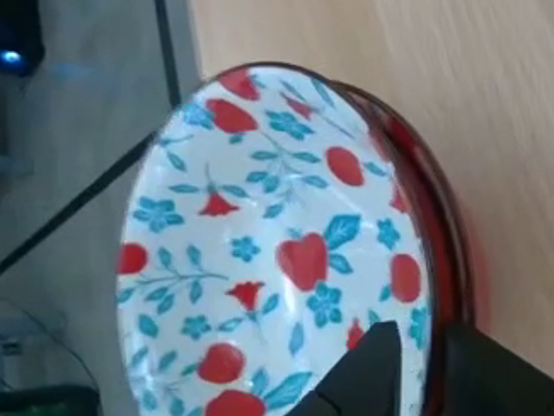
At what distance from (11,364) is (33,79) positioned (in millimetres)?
1494

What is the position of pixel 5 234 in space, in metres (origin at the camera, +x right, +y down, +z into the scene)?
(-1.508, 0.161, 3.416)

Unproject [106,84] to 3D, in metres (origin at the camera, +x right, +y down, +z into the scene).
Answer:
(-0.732, -0.537, 2.642)

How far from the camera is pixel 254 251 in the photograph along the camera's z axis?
16.4 centimetres

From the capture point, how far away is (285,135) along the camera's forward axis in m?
0.147

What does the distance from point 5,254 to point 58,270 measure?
0.720 m

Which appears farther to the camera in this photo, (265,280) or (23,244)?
(23,244)

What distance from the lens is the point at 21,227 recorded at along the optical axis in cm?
326.2

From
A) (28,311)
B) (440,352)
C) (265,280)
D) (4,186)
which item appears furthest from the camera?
(4,186)

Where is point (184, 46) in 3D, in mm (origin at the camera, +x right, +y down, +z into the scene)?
(-330, -597, 2202)

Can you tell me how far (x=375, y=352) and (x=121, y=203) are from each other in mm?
2455

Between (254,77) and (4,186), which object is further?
(4,186)

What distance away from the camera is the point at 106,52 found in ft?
8.735

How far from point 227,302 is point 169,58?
2.222 m

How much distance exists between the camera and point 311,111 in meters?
0.137

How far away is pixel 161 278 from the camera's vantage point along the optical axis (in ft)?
0.560

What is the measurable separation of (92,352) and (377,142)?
2.653 meters

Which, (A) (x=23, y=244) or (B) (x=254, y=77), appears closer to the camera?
(B) (x=254, y=77)

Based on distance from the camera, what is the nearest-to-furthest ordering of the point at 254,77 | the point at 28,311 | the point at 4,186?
1. the point at 254,77
2. the point at 28,311
3. the point at 4,186

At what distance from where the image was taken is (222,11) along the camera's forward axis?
281 millimetres

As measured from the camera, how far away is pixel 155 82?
7.666 feet

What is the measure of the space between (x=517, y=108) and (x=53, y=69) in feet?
10.521

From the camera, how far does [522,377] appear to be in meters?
0.072
